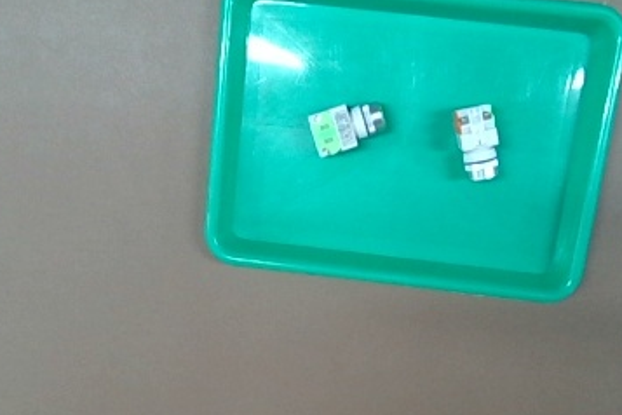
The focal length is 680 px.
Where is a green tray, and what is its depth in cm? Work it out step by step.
Pixel: (387, 210)
Endpoints: (215, 116), (605, 156)
Size in the image = sqrt((605 - 215)**2 + (156 - 116)**2) = 392 px
Real size ~ 33.6 cm
Distance = focal length * real size / size in the image = 680 * 33.6 / 392 = 58.3 cm
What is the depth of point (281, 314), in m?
0.65
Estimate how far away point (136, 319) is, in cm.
65.5
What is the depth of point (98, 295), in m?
0.65
